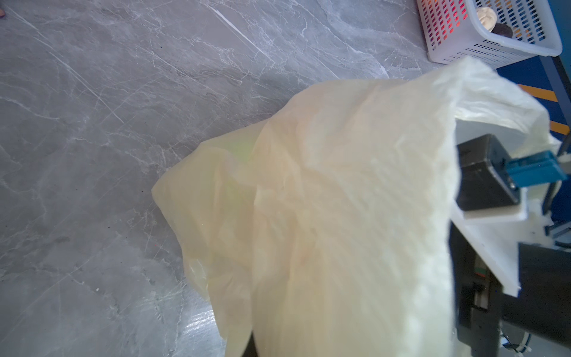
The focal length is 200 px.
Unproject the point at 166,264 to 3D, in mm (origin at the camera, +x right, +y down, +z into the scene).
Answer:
(-137, 102, 245)

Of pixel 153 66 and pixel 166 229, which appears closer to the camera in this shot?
pixel 166 229

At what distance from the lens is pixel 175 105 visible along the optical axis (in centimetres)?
28.2

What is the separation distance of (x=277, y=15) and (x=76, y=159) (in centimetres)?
36.6

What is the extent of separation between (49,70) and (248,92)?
0.247 meters

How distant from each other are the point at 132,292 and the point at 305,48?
426 millimetres

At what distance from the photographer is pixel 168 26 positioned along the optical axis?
300 mm

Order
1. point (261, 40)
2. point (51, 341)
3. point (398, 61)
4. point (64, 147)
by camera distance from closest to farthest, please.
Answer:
point (51, 341)
point (64, 147)
point (261, 40)
point (398, 61)

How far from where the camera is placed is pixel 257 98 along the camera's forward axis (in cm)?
31.7

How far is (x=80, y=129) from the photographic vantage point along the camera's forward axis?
0.246 m

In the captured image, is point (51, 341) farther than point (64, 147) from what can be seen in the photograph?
No

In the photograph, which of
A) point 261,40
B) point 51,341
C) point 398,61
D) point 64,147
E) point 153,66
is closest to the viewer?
point 51,341

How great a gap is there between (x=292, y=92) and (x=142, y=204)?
26.8 centimetres

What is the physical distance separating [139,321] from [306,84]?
15.20 inches

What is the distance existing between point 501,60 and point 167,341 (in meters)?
0.767

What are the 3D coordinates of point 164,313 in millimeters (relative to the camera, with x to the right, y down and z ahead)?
(-135, 152, 235)

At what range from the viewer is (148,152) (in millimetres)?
262

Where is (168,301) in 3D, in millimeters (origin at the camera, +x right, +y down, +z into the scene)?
(-131, 141, 239)

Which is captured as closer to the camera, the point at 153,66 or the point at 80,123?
the point at 80,123

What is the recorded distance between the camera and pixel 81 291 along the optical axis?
219 mm

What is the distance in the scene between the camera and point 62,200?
0.750 feet

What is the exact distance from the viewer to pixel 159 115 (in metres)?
0.274

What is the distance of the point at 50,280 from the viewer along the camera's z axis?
8.42 inches
